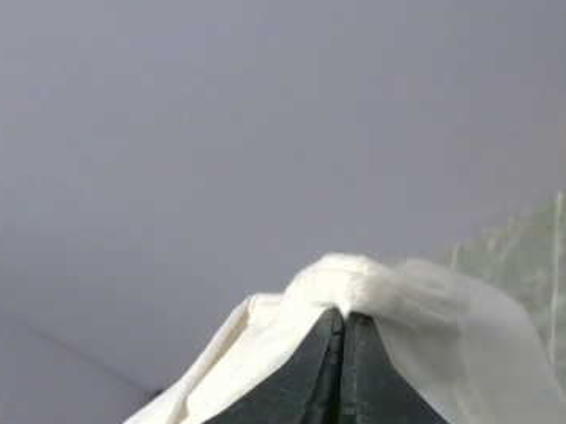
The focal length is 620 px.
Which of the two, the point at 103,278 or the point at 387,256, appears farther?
the point at 103,278

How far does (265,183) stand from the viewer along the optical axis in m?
0.78

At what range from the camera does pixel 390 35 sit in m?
0.63

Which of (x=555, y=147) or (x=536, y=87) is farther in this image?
(x=555, y=147)

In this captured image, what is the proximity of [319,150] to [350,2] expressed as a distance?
185 mm

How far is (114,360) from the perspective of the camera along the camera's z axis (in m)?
1.11

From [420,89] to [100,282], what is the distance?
562 millimetres

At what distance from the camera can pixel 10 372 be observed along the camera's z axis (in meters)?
1.02

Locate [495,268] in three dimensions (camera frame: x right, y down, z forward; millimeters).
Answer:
(262, 70, 736)

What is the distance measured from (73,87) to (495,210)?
1.700 ft

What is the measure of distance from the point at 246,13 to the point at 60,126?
0.27 metres

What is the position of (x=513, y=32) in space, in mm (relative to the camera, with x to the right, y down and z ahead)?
(231, -181, 606)

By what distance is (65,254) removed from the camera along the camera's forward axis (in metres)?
0.92

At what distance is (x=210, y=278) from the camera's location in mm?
926

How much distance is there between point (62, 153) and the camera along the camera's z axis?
30.90 inches

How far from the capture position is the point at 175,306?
98.2 cm

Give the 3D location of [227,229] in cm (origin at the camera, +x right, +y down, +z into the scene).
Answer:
(-7.2, 2.4, 84.9)

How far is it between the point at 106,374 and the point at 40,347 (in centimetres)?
12.6

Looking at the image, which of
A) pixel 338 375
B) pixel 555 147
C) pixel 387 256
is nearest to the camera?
pixel 338 375

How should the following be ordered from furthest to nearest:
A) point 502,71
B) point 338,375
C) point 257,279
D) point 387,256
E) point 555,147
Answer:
point 257,279
point 387,256
point 555,147
point 502,71
point 338,375

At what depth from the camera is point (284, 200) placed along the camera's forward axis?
80.0cm

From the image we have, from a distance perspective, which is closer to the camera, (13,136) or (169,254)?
(13,136)

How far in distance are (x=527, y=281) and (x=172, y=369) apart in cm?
67.0
